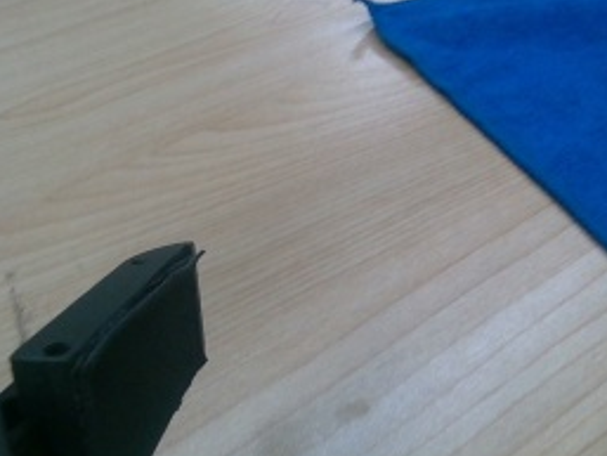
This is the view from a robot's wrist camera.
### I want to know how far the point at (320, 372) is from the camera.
148 millimeters.

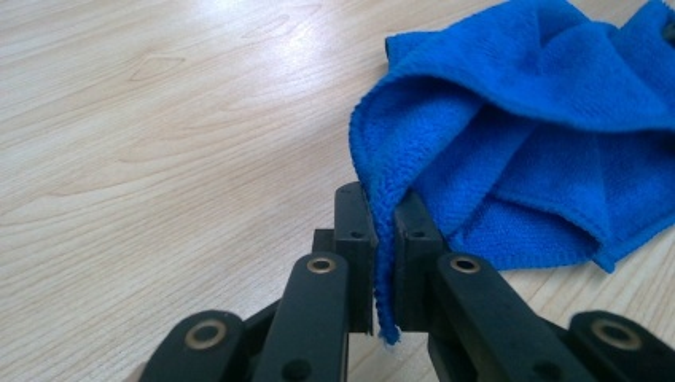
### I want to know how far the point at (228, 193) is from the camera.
150 millimeters.

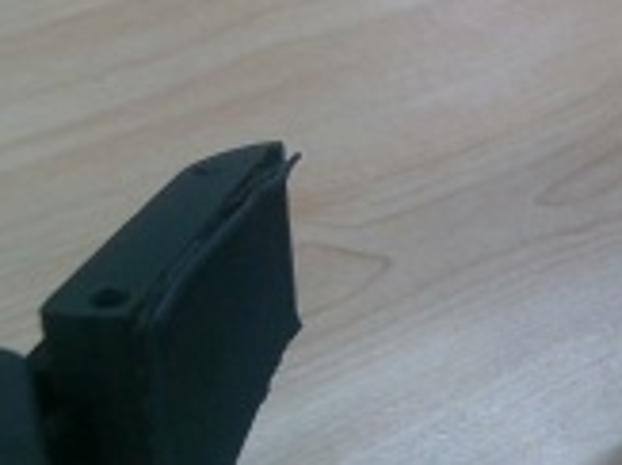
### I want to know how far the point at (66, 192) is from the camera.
187 millimeters.

